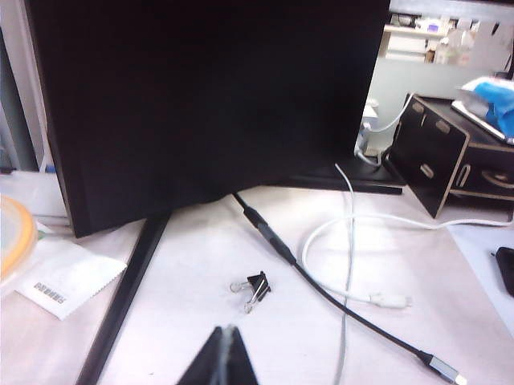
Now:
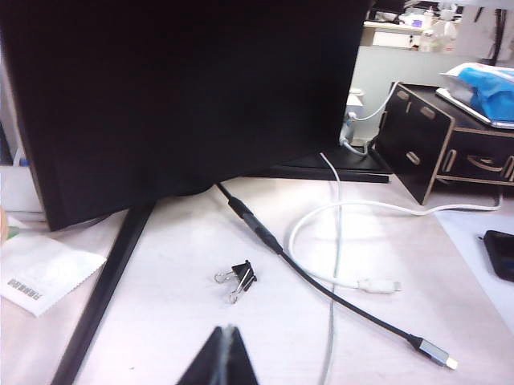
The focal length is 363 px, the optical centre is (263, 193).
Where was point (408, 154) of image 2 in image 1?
[422, 167]
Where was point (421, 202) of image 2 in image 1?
[434, 216]
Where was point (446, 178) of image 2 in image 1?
[460, 193]
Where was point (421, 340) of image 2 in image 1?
[431, 357]
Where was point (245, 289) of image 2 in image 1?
[259, 300]
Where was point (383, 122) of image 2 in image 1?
[397, 133]
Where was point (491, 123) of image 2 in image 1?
[506, 139]
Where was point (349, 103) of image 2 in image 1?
[365, 115]
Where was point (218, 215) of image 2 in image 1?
[234, 224]
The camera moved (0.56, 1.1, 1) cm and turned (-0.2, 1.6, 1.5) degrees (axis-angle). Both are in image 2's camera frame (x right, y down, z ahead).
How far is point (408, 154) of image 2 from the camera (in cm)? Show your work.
Match in image 1: (422, 167)
Lens distortion: small
With the camera's turn undone = (422, 167) rotated by (0.2, -1.6, -1.5) degrees = (409, 162)
Disparity in y = 162 − 154 = 8 px, too small to triangulate
Depth ≈ 52.7 cm
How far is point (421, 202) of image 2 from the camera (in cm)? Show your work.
Match in image 1: (434, 216)
Lens distortion: small
With the camera's turn undone = (434, 216) rotated by (0.2, -1.6, -1.5) degrees = (422, 210)
Disparity in y = 210 − 202 = 8 px, too small to triangulate
Depth ≈ 49.4 cm
